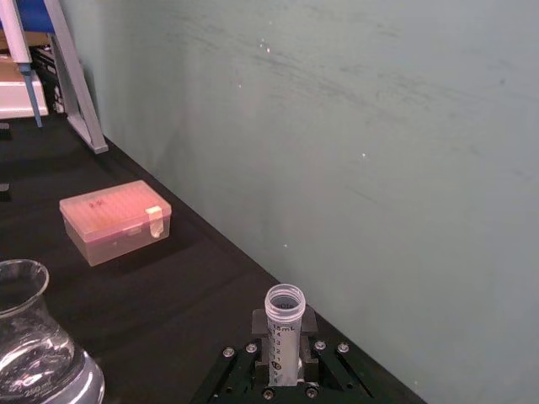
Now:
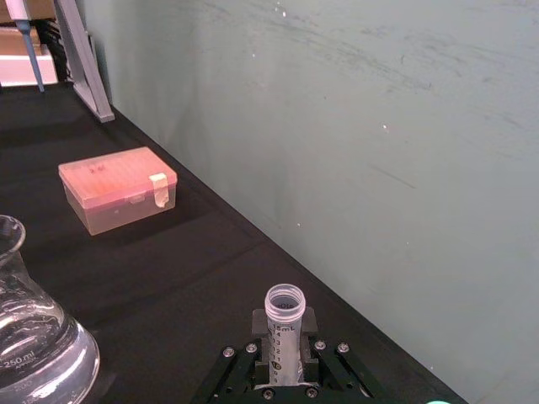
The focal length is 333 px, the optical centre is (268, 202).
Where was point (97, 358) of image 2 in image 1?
[102, 385]
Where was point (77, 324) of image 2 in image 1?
[85, 353]
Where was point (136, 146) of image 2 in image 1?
[131, 180]
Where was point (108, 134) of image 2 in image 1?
[101, 164]
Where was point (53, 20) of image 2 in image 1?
[42, 48]
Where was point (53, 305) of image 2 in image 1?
[66, 338]
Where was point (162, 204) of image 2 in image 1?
[157, 235]
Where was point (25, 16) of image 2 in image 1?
[27, 59]
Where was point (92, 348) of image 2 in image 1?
[97, 374]
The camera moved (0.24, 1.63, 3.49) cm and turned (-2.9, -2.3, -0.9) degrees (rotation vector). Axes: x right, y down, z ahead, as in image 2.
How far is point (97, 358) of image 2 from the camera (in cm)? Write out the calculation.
In image 1: (102, 385)
Lens distortion: small
With the camera's turn undone = (102, 385) rotated by (2.9, 2.3, 0.9) degrees = (120, 358)
Shift in x = 120 - 97 = 23 px
Pixels from centre = 120 - 268 = -148 px
Depth = (focal length * move right - pixels from centre * move ahead) / shift = (333 * 0.24 - (-148) * 3.49) / 23 = (79.92 - (-516.52)) / 23 = 596.44 / 23 = 25.9 cm
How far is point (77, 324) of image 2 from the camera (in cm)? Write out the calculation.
In image 1: (85, 353)
Lens distortion: small
With the camera's turn undone = (85, 353) rotated by (2.9, 2.3, 0.9) degrees = (103, 328)
Shift in x = 103 - 77 = 26 px
Pixels from centre = 103 - 268 = -165 px
Depth = (focal length * move right - pixels from centre * move ahead) / shift = (333 * 0.24 - (-165) * 3.49) / 26 = (79.92 - (-575.85)) / 26 = 655.77 / 26 = 25.2 cm
